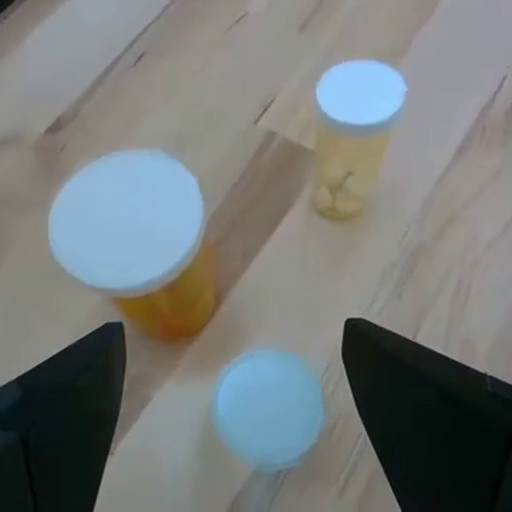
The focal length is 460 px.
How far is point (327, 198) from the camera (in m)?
0.182
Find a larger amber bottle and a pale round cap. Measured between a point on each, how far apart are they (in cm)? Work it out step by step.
Larger amber bottle: pixel (128, 233), depth ~ 12.8 cm
Pale round cap: pixel (268, 407), depth ~ 10.7 cm
Difference in the image plane ~ 5.4 cm
Depth difference = 12.8 - 10.7 = 2.1 cm
Straight-line distance = sqrt(difference in the image plane**2 + depth difference**2) = sqrt(5.4**2 + 2.1**2) = 5.8 cm
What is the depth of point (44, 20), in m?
0.278
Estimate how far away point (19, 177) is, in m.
0.228
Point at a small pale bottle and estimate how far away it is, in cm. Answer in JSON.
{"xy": [360, 115], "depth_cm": 13.6}
